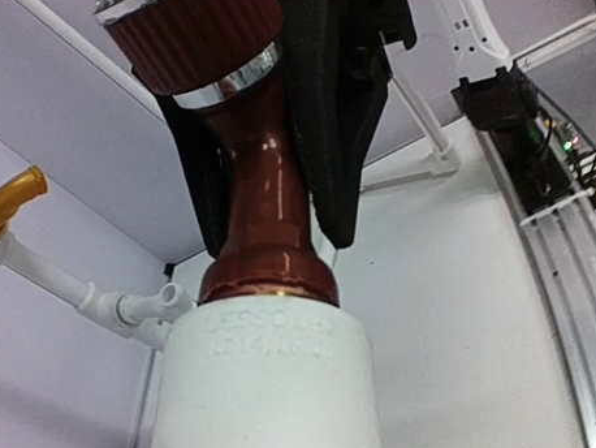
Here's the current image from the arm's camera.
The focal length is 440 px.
Input: distance from camera to pixel (x=541, y=400) (mm)? Roughly is fine. Format: JSON
Output: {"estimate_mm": 375}
Input: Does pixel (x=150, y=323) lie farther from the camera than the fitting at pixel (x=263, y=405)? Format: JSON
Output: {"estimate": true}
Input: Distance of pixel (x=99, y=85) from the lens (mm)? Roughly is fine. Format: JSON
Output: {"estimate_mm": 689}
Input: So how far away from us is pixel (x=285, y=38) in this picture (mm)? Roughly is fine. Format: JSON
Output: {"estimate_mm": 102}
Input: Give the 3D distance separating pixel (x=285, y=38) and the fitting at pixel (x=263, y=405). (in mm) Roughly is fine. Format: JSON
Output: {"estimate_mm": 84}
Input: Which is nearer to us in this shot, pixel (x=124, y=331) or pixel (x=305, y=321)? Format: JSON
Output: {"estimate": "pixel (x=305, y=321)"}
